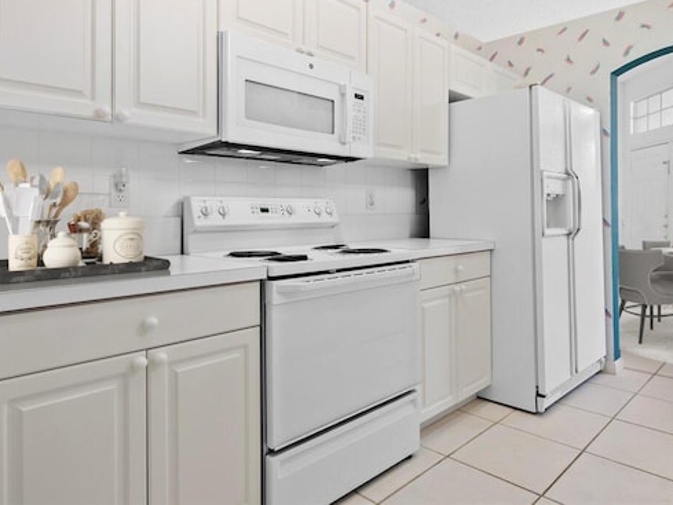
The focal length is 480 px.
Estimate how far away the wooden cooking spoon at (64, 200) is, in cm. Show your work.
Opposite edges: (73, 181), (57, 219)
Real size across the line of sight: about 12.8 cm
Apparent size = sqrt((73 - 57)^2 + (219 - 181)^2) = 41 px
Distance = focal length * real size / apparent size = 480 * 12.8 / 41 = 149.9 cm
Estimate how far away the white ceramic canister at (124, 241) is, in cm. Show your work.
Opposite edges: (122, 211), (122, 263)
Real size across the line of sight: about 15.4 cm
Apparent size = 263 - 211 = 52 px
Distance = focal length * real size / apparent size = 480 * 15.4 / 52 = 142.2 cm
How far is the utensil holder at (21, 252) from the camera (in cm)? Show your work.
Opposite edges: (22, 234), (22, 271)
Real size across the line of sight: about 9.8 cm
Apparent size = 271 - 234 = 37 px
Distance = focal length * real size / apparent size = 480 * 9.8 / 37 = 127.1 cm
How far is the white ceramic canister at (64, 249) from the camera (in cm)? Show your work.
Opposite edges: (42, 254), (81, 254)
Real size across the line of sight: about 10.7 cm
Apparent size = 81 - 42 = 39 px
Distance = focal length * real size / apparent size = 480 * 10.7 / 39 = 131.7 cm
